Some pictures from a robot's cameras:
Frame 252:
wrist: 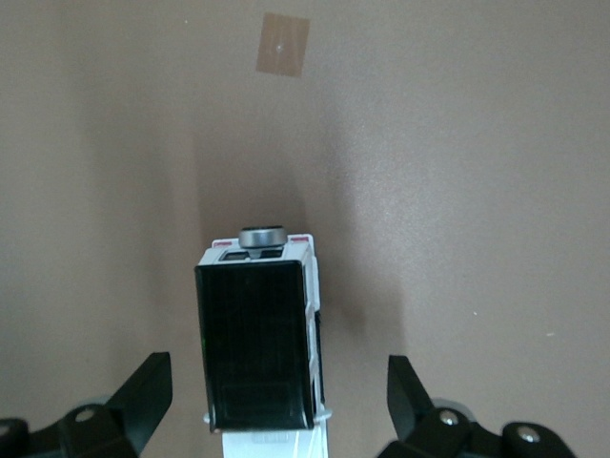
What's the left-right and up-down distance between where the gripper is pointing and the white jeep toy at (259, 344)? Left by 0.3 in, up by 0.8 in
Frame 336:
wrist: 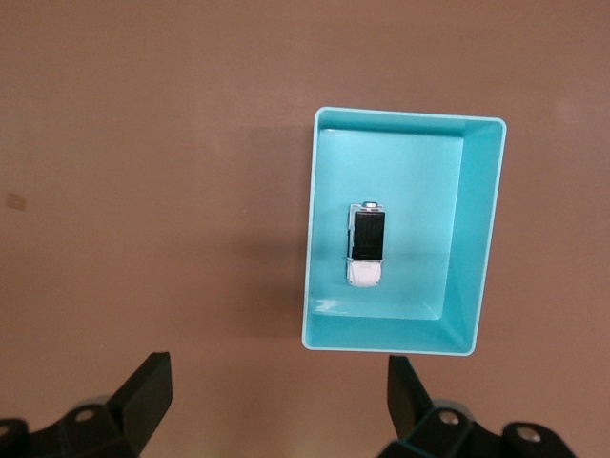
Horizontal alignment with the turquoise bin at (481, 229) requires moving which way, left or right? Right
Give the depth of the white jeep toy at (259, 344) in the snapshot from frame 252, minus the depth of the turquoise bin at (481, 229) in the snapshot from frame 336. -14.0 in
